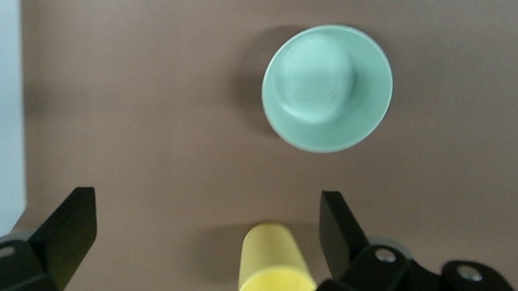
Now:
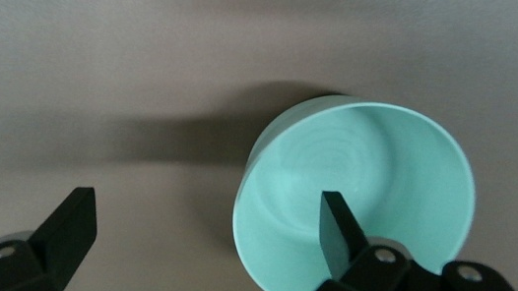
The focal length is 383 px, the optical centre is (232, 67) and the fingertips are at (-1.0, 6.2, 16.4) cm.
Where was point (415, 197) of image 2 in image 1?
[365, 94]
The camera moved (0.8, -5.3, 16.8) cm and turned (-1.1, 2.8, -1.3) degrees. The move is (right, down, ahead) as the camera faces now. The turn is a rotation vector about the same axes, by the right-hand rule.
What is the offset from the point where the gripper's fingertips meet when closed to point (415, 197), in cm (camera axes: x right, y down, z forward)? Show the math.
Same point in image 1: (365, 94)
Lens distortion: small
With the camera's turn undone = (365, 94) rotated by (1.1, -2.8, 1.3) degrees = (344, 89)
Parallax in y = 89 − 197 = -108 px
Pixels from centre = 89 − 67 = 22 px
Depth = (focal length × move down − pixels from centre × move ahead) / parallax = (383 × (-5.3) − 22 × 16.8) / (-108) = (-2029.9 − 369.6) / (-108) = -2399.5 / (-108) = 22.2 cm
Right of the camera = (x − centre x) × depth / focal length = (415 − 232) × 22.2 / 383 = 10.6 cm
Down from the camera = (y − centre y) × depth / focal length = (197 − 67) × 22.2 / 383 = 7.5 cm
Offset = (right, down, depth) − fingertips = (10.6, 7.5, 22.2) − (-1.0, 6.2, 16.4) = (11.6, 1.3, 5.8) cm
Between the fingers? no
